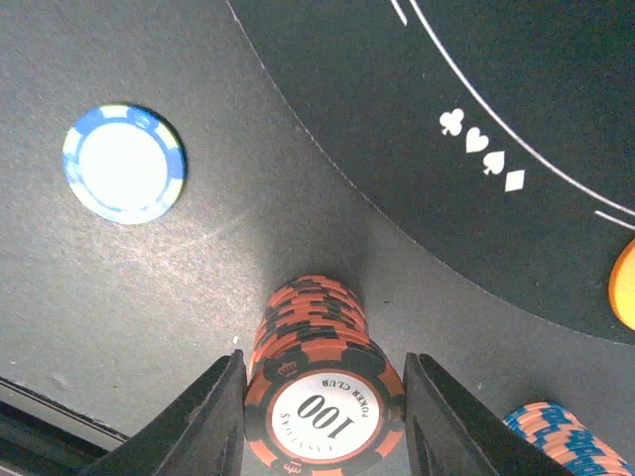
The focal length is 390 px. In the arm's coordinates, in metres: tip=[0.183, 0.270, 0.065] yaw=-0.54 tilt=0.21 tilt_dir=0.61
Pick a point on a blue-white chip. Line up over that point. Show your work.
Blue-white chip: pixel (124, 161)
Where the gripper would land: (324, 374)
Error right in the image ≈ -0.063 m
Error up in the image ≈ 0.050 m
Image right, in the arm's axes = (cos(yaw), sin(yaw)) = (cos(-0.54), sin(-0.54)) = (0.858, -0.514)
Image up, in the arm's axes = (-sin(yaw), cos(yaw)) = (0.514, 0.858)
Move = error right × image right + error up × image up = -0.063 × (0.858, -0.514) + 0.050 × (0.514, 0.858) = (-0.028, 0.075) m
New position = tip + move = (0.183, 0.270) + (-0.028, 0.075) = (0.155, 0.345) m
Distance to move = √((-0.028)² + 0.075²) = 0.080 m
Lined up before moving (within 0.02 m)? 0.080 ≥ 0.02, so no
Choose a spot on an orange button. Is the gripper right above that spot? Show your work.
Orange button: pixel (622, 277)
Where the gripper would land: (324, 374)
Error right in the image ≈ 0.122 m
Error up in the image ≈ 0.003 m
Image right, in the arm's axes = (cos(yaw), sin(yaw)) = (cos(-0.54), sin(-0.54)) = (0.858, -0.514)
Image up, in the arm's axes = (-sin(yaw), cos(yaw)) = (0.514, 0.858)
Move = error right × image right + error up × image up = 0.122 × (0.858, -0.514) + 0.003 × (0.514, 0.858) = (0.106, -0.060) m
New position = tip + move = (0.183, 0.270) + (0.106, -0.060) = (0.289, 0.210) m
Distance to move = √(0.106² + (-0.060)²) = 0.122 m
Lined up (within 0.02 m)? 0.122 ≥ 0.02, so no
